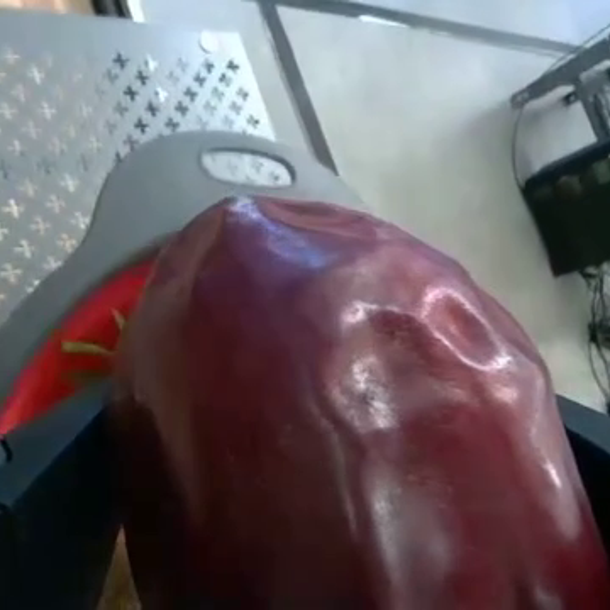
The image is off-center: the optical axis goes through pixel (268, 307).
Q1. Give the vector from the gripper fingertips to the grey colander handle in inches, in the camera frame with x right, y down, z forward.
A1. (-0.6, -2.4, 2.4)

